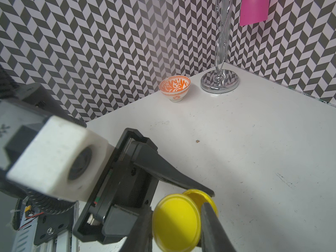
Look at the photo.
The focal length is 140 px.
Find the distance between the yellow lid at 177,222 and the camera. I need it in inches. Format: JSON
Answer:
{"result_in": 3.6}
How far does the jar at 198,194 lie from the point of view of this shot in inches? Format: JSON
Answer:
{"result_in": 4.4}
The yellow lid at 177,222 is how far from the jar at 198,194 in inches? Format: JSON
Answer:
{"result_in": 1.1}
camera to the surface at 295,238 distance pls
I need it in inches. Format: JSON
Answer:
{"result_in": 8.7}
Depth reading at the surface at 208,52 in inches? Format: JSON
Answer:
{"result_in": 26.7}
